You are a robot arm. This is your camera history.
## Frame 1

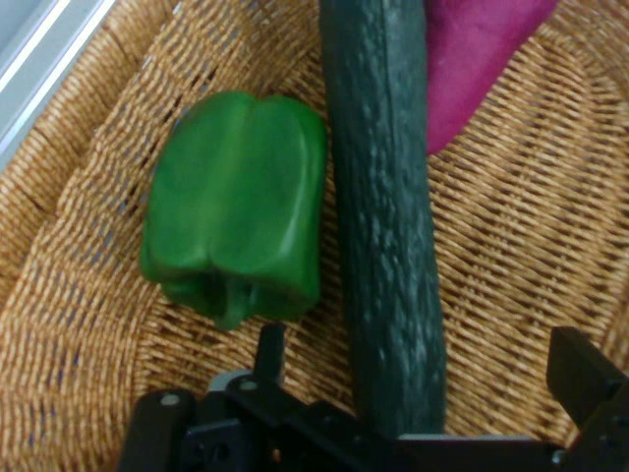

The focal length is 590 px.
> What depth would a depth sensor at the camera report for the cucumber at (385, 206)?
The estimated depth of the cucumber at (385, 206) from the camera is 20 cm.
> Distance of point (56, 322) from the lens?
Point (56, 322) is at a depth of 24 cm.
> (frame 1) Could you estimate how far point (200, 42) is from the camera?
Point (200, 42) appears at a camera distance of 26 cm.
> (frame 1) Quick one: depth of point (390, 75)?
As far as I can tell, point (390, 75) is 19 cm from the camera.
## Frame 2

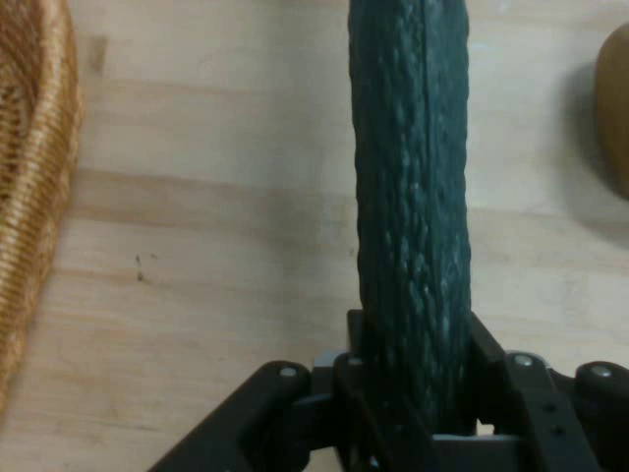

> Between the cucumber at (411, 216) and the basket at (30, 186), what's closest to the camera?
Comparing the cucumber at (411, 216) with the basket at (30, 186), the nearer to the camera is the cucumber.
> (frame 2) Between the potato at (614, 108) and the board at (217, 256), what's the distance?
A straight line from the potato at (614, 108) to the board at (217, 256) would be 17 cm long.
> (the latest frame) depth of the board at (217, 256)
The camera sees the board at (217, 256) at a depth of 26 cm.
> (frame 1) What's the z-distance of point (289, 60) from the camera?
Point (289, 60) has a depth from the camera of 28 cm.
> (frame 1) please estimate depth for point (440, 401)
In camera coordinates, point (440, 401) has a depth of 20 cm.
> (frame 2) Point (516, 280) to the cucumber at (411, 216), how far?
The Euclidean distance from point (516, 280) to the cucumber at (411, 216) measures 13 cm.
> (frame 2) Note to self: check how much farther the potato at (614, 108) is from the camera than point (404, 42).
Behind point (404, 42), at a greater camera distance, sits the potato at (614, 108), by 10 cm.
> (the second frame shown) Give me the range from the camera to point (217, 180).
Along the camera's viewing axis, point (217, 180) is 27 cm out.
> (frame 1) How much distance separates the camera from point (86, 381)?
Point (86, 381) appears at a camera distance of 24 cm.
